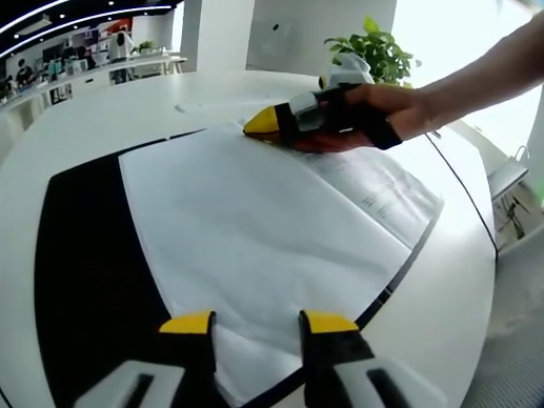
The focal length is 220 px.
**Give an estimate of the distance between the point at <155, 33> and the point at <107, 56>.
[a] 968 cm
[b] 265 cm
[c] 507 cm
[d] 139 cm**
b

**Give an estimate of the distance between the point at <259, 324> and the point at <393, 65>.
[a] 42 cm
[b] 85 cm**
b

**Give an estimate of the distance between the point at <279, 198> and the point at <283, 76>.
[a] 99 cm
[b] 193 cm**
a

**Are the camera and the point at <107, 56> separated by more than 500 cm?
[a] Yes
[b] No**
b

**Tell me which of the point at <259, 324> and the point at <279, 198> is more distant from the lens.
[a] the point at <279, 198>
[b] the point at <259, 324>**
a

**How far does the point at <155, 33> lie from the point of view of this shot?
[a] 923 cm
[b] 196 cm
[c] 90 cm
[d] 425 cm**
d

